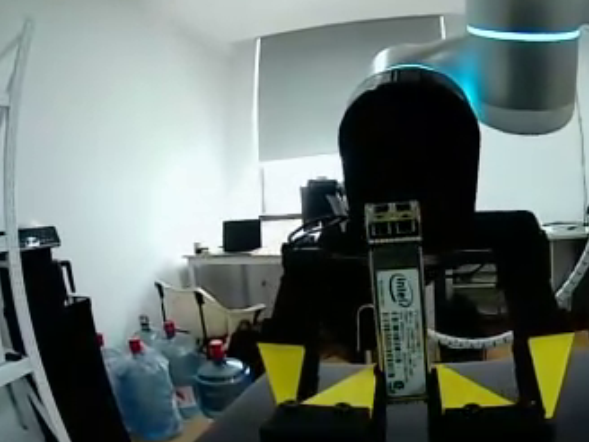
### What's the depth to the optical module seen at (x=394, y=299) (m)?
0.107

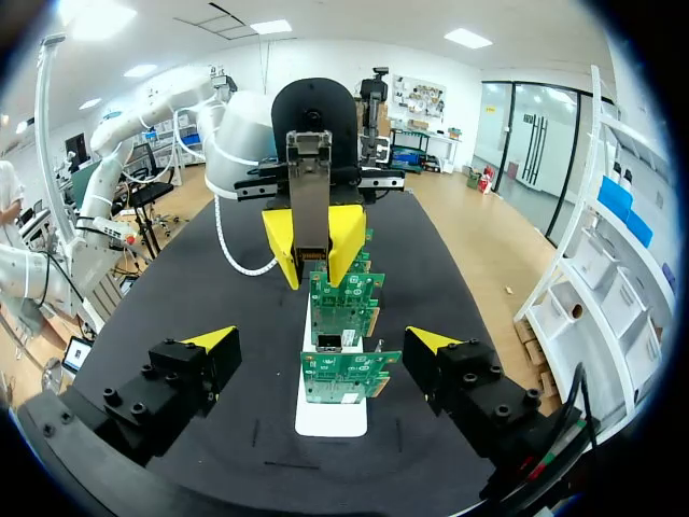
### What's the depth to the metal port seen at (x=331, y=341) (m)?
0.132

